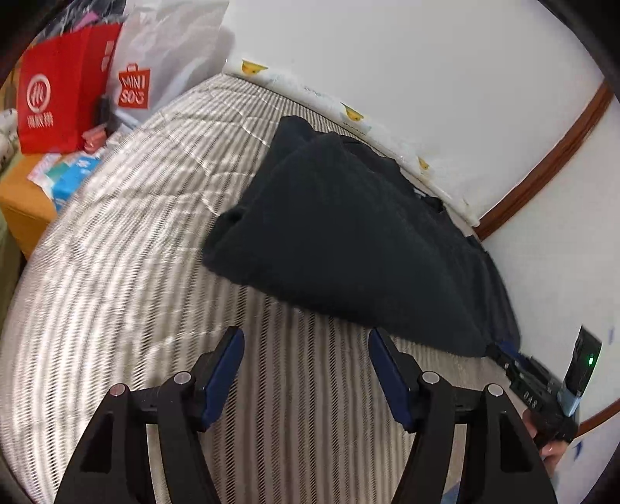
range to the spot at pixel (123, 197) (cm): 12.2
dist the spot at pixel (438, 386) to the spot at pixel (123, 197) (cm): 20.1
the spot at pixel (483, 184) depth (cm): 59.2
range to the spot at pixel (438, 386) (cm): 6.5
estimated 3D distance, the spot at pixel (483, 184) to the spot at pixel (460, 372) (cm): 69.2
